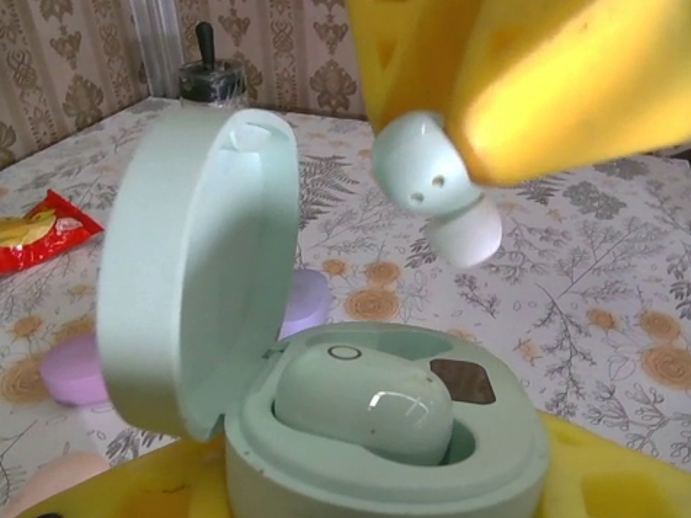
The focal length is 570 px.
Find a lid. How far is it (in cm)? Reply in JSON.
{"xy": [200, 275], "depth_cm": 7.2}
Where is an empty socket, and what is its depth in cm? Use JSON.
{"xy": [410, 345], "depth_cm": 9.2}
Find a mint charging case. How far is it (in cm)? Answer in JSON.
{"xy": [389, 472], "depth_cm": 5.5}
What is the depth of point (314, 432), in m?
0.061
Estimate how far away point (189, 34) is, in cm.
79.9
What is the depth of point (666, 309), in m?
0.407
